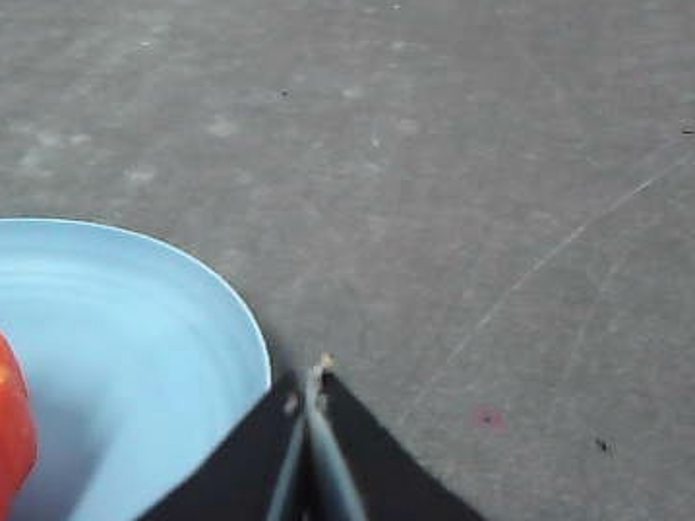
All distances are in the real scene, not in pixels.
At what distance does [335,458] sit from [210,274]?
22.5cm

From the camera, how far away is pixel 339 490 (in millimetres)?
94

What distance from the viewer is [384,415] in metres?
0.300

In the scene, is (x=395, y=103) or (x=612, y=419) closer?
(x=612, y=419)

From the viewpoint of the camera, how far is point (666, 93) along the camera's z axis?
517 millimetres

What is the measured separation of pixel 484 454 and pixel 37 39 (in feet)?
1.401

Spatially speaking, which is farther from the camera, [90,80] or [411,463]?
[90,80]

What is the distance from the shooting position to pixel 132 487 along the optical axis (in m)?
0.266

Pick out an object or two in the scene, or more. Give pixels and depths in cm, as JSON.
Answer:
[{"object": "blue plate", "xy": [167, 316], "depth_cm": 32.2}]

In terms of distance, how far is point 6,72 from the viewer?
52.1 cm

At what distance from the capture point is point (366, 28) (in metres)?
0.601

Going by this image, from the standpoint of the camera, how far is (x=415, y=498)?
3.58 inches

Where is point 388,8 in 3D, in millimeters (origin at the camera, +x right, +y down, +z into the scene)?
(30, -184, 632)

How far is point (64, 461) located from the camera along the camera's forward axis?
0.273m

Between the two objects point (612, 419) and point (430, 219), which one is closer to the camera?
point (612, 419)

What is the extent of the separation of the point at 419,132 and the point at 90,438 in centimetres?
25.8

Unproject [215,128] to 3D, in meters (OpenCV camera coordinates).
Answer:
(-0.072, -0.072, 0.469)

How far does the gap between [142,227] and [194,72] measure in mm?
174
